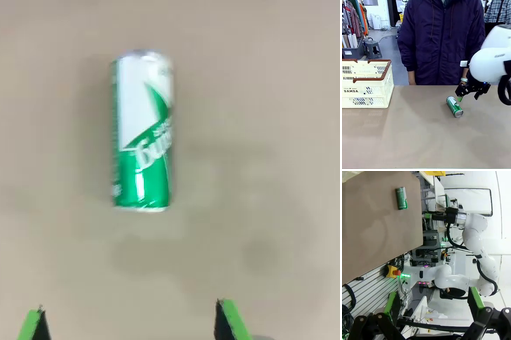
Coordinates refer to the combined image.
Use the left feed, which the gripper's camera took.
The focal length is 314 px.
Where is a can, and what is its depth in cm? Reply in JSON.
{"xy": [142, 130], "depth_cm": 24.1}
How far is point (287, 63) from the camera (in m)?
0.270
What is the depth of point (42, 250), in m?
0.314
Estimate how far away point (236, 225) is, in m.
0.299
